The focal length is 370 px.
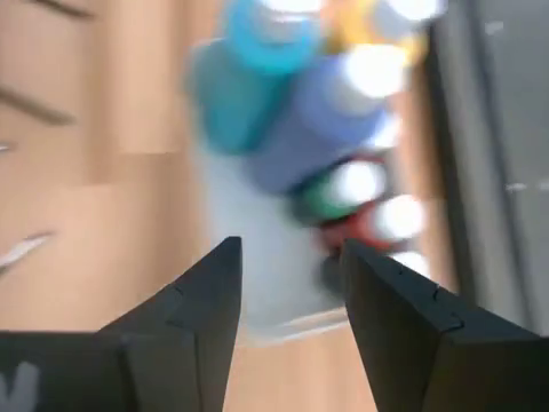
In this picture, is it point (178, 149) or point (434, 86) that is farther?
point (434, 86)

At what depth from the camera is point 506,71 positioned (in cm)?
162.3

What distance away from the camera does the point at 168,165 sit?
0.983ft

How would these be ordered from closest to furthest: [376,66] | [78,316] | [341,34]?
1. [376,66]
2. [341,34]
3. [78,316]

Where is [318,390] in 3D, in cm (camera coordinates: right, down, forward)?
(3.6, 15.1, 30.3)

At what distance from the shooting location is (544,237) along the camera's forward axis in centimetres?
152.3

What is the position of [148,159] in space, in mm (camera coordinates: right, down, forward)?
(-102, -37, 295)

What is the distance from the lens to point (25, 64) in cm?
28.1

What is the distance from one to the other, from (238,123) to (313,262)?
13.4 cm

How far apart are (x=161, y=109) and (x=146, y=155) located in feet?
0.136

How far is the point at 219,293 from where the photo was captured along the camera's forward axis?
0.230ft

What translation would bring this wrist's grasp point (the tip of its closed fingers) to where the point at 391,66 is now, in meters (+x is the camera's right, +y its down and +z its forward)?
(0.048, -0.084, 0.065)

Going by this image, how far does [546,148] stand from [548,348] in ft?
6.399

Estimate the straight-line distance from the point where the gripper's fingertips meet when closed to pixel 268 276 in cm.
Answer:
20.0

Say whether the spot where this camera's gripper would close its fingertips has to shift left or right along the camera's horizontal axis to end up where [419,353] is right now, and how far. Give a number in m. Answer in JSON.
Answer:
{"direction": "right", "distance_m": 0.018}

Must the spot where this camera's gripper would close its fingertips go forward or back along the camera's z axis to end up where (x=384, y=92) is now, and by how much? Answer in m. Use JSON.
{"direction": "forward", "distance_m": 0.061}

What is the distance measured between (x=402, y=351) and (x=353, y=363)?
0.271 m

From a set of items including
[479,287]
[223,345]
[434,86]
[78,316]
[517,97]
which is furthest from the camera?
[517,97]

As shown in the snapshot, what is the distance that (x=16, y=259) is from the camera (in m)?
0.256

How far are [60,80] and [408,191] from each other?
0.320m

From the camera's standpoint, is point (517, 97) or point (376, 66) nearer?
point (376, 66)

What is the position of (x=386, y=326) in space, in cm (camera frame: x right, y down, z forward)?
(2.3, 2.5, 7.7)

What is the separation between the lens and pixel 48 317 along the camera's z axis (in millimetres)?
256

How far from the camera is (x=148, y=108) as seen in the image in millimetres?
302

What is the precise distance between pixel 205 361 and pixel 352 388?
0.291 metres

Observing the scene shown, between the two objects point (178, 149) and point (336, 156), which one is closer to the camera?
point (336, 156)

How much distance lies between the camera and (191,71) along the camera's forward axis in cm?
31.5
